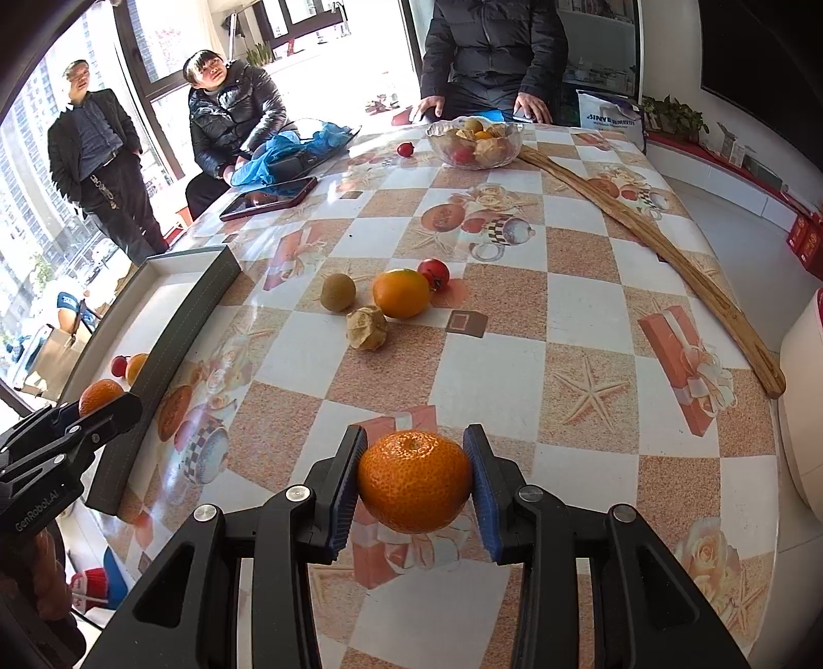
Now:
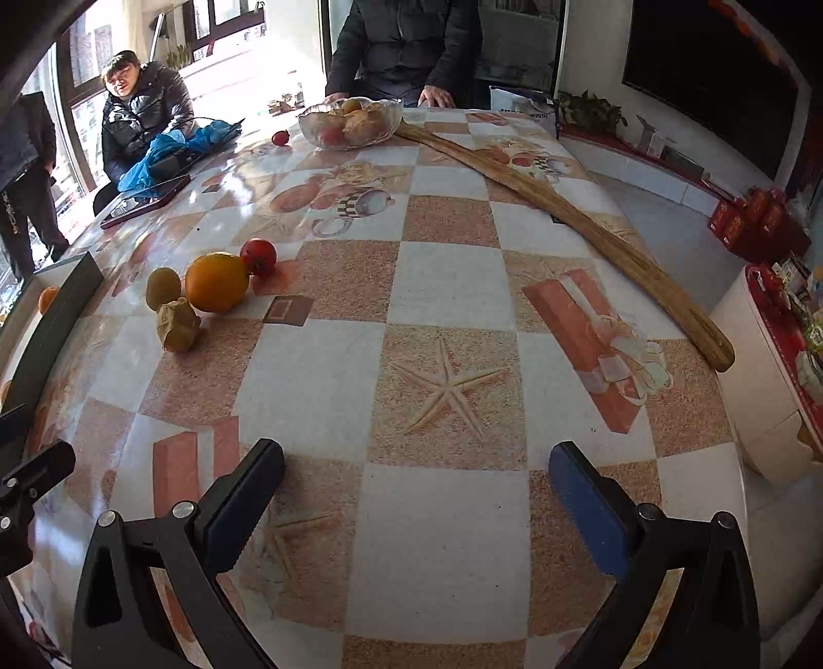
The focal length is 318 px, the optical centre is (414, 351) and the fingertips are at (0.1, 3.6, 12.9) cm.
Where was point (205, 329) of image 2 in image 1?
[390, 332]
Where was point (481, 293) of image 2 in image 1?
[610, 322]
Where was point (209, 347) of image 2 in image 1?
[397, 348]
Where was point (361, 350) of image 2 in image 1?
[530, 361]
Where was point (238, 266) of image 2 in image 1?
[424, 282]
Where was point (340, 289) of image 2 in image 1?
[507, 310]
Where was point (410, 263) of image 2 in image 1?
[557, 293]
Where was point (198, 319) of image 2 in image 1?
[386, 324]
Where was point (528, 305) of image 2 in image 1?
[642, 334]
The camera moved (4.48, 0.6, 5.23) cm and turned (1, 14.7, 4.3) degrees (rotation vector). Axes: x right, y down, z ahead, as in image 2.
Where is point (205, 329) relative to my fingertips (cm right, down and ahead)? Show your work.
Same point in image 1: (390, 332)
Lens distortion: too large to triangulate
Depth: about 14.7 cm
Right of the camera: about -11.5 cm
Down from the camera: about -1.2 cm
Offset = (right, down, depth) - fingertips = (-11.5, -1.2, 14.7) - (0.1, 3.6, 12.9) = (-11.6, -4.8, 1.8) cm
Between the fingers? no
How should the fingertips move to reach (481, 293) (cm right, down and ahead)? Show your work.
Same point in image 1: (610, 322)
Lens distortion: too large to triangulate
Depth: about 16.0 cm
Right of the camera: about 3.5 cm
Down from the camera: about -3.0 cm
Offset = (right, down, depth) - fingertips = (3.5, -3.0, 16.0) - (0.1, 3.6, 12.9) = (3.4, -6.6, 3.1) cm
Between the fingers? no
